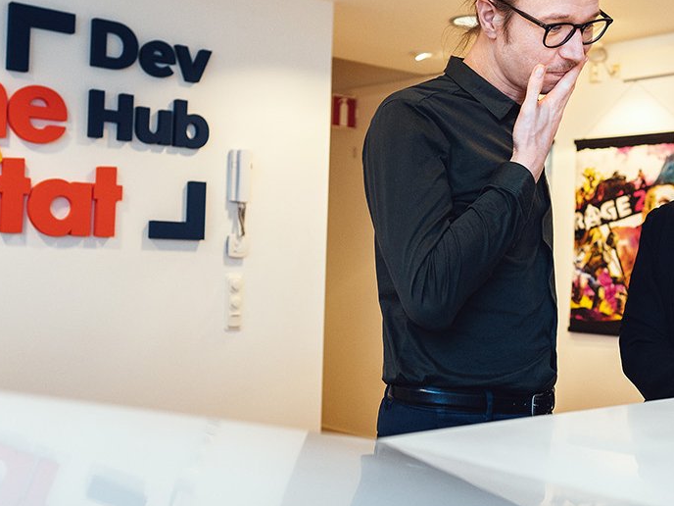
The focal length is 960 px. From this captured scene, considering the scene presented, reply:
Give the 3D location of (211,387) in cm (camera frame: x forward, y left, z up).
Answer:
(449, 59, -63)

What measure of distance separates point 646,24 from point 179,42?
2.64m

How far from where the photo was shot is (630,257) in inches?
219

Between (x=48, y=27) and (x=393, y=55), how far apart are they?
285cm

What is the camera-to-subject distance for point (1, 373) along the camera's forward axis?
12.9 ft

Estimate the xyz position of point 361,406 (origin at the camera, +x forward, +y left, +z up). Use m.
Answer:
(7.23, -0.18, -1.16)

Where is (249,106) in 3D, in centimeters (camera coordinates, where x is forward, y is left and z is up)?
(461, 42, 71)

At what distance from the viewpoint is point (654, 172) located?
550cm

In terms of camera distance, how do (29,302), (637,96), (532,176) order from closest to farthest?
(532,176) < (29,302) < (637,96)

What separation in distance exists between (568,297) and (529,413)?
4.65 m

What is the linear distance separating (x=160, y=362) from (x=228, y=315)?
0.41m

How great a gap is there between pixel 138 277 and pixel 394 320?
2.91m

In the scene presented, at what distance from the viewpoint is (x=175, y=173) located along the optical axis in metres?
4.36

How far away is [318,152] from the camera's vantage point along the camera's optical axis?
487 centimetres

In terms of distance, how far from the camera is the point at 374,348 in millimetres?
7084

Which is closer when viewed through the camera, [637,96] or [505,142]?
[505,142]

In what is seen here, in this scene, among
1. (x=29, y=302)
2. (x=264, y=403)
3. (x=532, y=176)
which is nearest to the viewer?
(x=532, y=176)

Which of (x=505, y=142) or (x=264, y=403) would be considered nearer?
(x=505, y=142)

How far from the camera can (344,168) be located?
737cm

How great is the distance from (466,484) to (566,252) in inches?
233

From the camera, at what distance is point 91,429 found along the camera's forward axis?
0.23m

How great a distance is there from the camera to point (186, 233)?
434 cm

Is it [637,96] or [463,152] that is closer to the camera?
[463,152]
